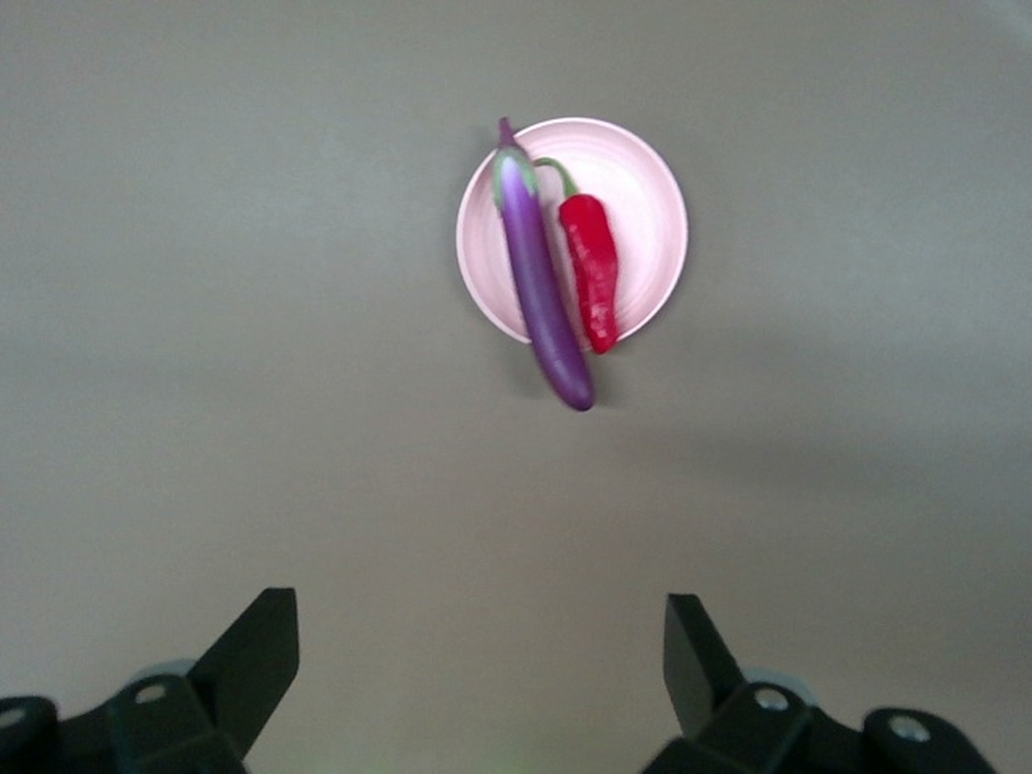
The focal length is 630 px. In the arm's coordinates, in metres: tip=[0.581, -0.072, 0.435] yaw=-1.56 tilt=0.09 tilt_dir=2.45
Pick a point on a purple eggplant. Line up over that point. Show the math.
Purple eggplant: pixel (553, 339)
Where the gripper would land: (538, 385)
Gap right in the image ~ 0.017 m
Gap up in the image ~ 0.048 m
Image right, in the arm's axes = (cos(yaw), sin(yaw)) = (cos(-1.56), sin(-1.56)) = (0.011, -1.000)
Image up, in the arm's axes = (-sin(yaw), cos(yaw)) = (1.000, 0.011)
Move = gap right * image right + gap up * image up = 0.017 * (0.011, -1.000) + 0.048 * (1.000, 0.011) = (0.048, -0.016) m
New position = tip + move = (0.581, -0.072) + (0.048, -0.016) = (0.629, -0.088) m
Length of the move = sqrt(0.048**2 + (-0.016)**2) = 0.051 m
Lined up before the move (within 0.02 m)? 0.051 >= 0.02, so no
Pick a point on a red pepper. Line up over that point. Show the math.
Red pepper: pixel (582, 213)
Where the gripper would land: (538, 385)
Gap right in the image ~ 0.042 m
Gap up in the image ~ 0.153 m
Image right, in the arm's axes = (cos(yaw), sin(yaw)) = (cos(-1.56), sin(-1.56)) = (0.011, -1.000)
Image up, in the arm's axes = (-sin(yaw), cos(yaw)) = (1.000, 0.011)
Move = gap right * image right + gap up * image up = 0.042 * (0.011, -1.000) + 0.153 * (1.000, 0.011) = (0.153, -0.040) m
New position = tip + move = (0.581, -0.072) + (0.153, -0.040) = (0.734, -0.112) m
Length of the move = sqrt(0.153**2 + (-0.040)**2) = 0.158 m
Lined up before the move (within 0.02 m)? 0.158 >= 0.02, so no
